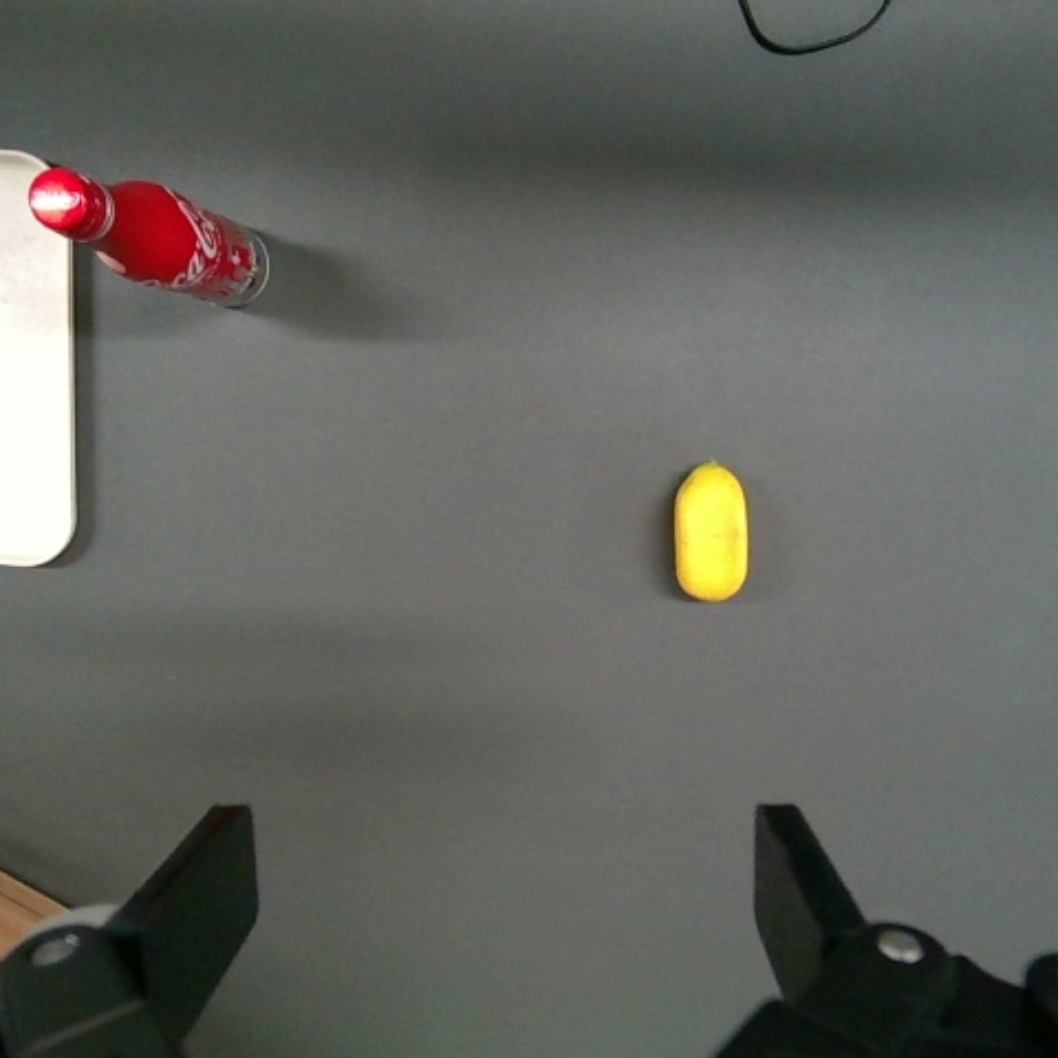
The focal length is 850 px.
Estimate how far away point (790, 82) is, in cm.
52.4
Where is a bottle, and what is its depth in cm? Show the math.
Pixel: (148, 232)
Edge pixels: (126, 277), (170, 190)
Size in the image = √((170 - 126)² + (277 - 190)²) = 97 px
Physical size ≈ 4.9 cm
Depth = focal length × physical size / size in the image = 850 × 4.9 / 97 = 42.9 cm
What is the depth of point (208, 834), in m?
0.13
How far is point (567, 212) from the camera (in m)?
0.54
